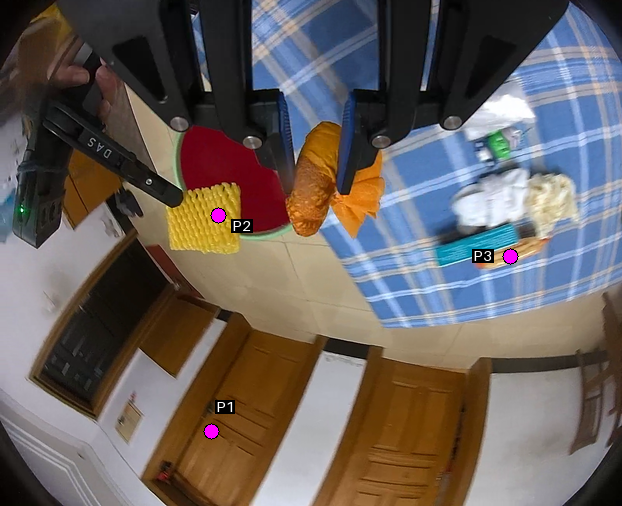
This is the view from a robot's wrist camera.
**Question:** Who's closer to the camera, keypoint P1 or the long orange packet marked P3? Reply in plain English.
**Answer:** The long orange packet marked P3, by the look of it.

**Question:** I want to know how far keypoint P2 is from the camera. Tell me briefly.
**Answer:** Estimated at 0.6 ft.

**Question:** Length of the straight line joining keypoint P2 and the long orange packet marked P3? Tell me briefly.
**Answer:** Somewhere around 0.9 ft.

